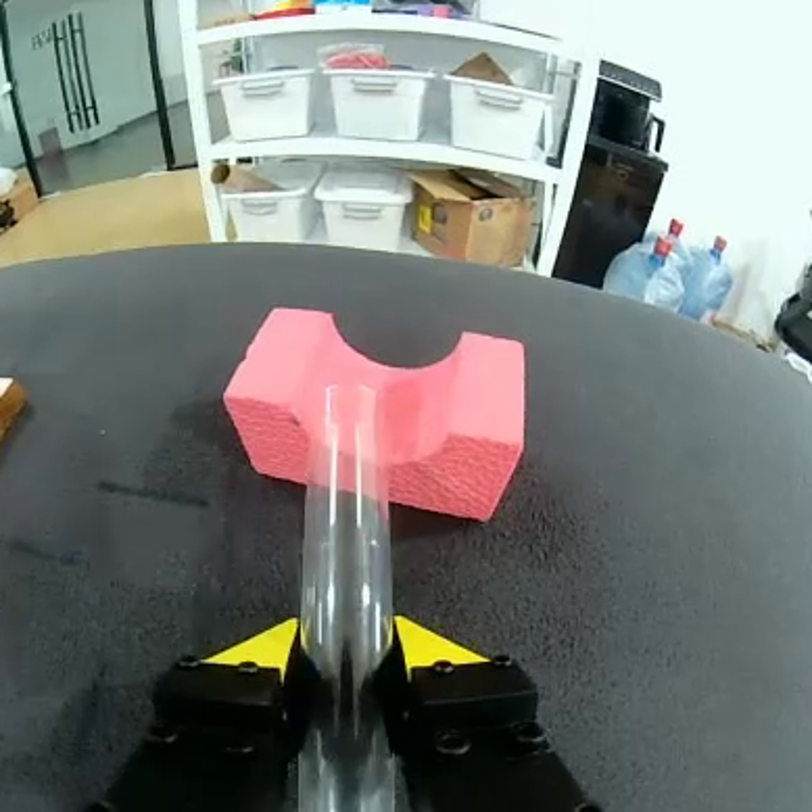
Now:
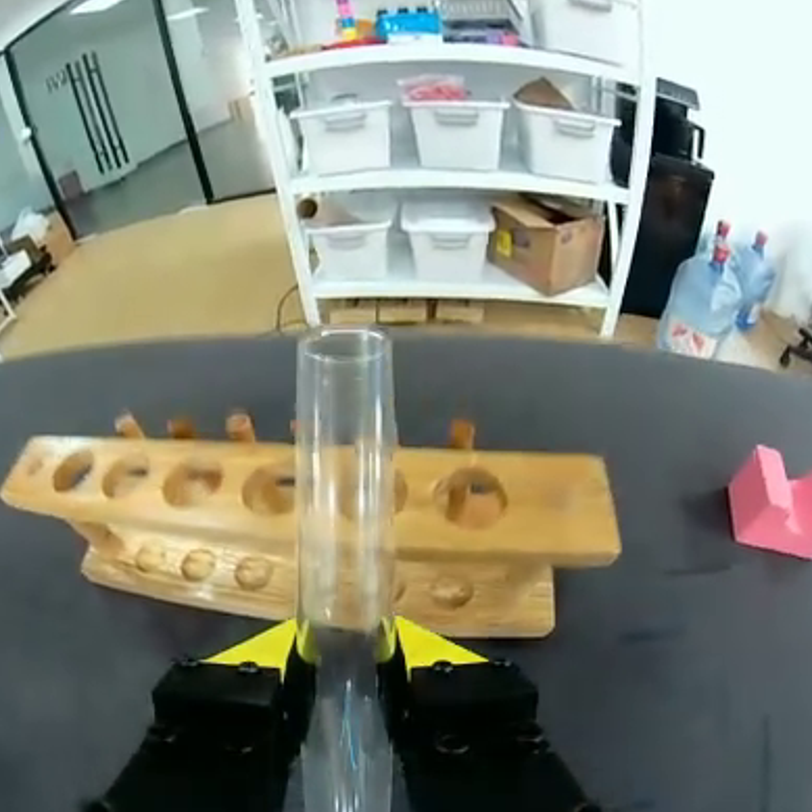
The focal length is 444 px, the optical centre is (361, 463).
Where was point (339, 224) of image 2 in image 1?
[254, 190]
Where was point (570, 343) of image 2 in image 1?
[208, 245]
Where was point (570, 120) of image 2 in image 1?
[495, 91]
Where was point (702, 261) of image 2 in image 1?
[641, 253]
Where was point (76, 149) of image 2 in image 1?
[51, 107]
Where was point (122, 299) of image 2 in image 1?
[65, 256]
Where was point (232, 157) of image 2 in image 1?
hidden
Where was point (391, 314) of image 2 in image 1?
hidden
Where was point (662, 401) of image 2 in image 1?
[271, 292]
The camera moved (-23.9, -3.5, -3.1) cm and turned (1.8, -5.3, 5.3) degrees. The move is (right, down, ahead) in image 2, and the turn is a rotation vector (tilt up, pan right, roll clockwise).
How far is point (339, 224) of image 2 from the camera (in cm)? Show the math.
In image 1: (254, 190)
Lens distortion: too large to triangulate
Depth by eye ~ 131.8 cm
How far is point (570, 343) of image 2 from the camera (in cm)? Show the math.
In image 1: (208, 245)
Lens distortion: too large to triangulate
Depth by eye ~ 29.0 cm
